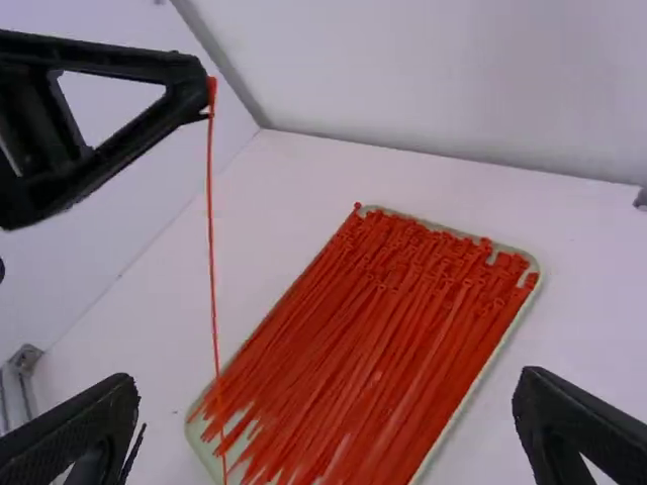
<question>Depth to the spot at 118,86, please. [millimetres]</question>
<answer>680 millimetres</answer>
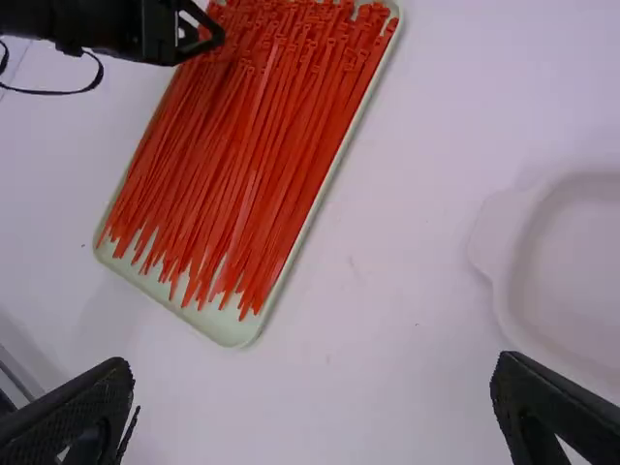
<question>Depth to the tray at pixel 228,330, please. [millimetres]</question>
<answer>362 millimetres</answer>
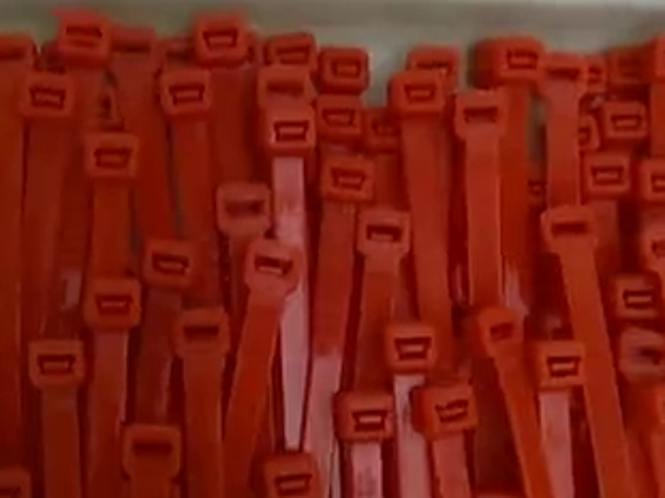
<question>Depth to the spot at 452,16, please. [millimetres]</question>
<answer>164 millimetres</answer>
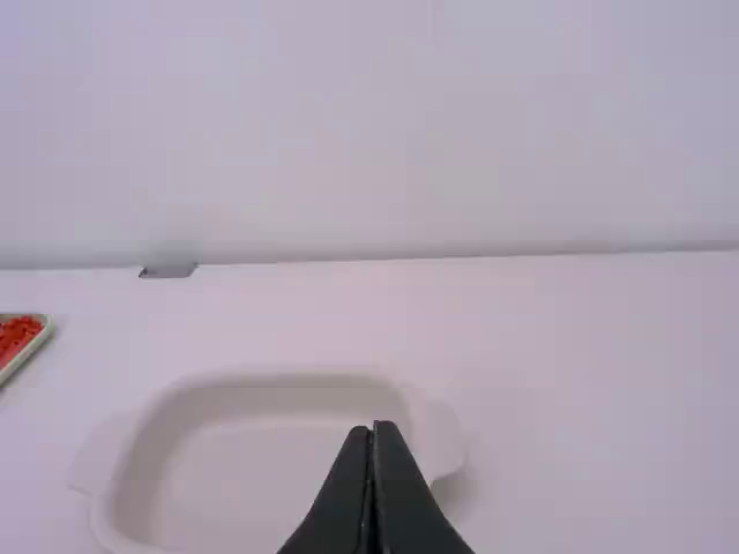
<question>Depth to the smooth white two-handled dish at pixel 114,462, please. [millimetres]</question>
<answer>271 millimetres</answer>
